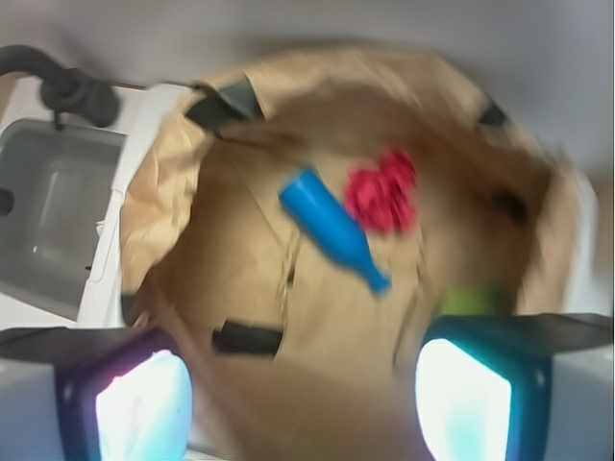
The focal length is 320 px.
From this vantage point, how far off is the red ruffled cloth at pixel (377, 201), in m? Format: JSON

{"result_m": 0.240}

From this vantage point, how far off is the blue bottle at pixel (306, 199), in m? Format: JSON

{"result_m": 0.240}

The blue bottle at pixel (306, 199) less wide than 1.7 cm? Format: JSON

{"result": false}

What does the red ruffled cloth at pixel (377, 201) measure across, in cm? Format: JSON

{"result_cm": 5.0}

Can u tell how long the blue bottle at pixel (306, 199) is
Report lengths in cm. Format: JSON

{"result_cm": 11.4}

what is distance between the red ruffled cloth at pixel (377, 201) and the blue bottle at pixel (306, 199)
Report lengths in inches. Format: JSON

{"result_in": 2.1}

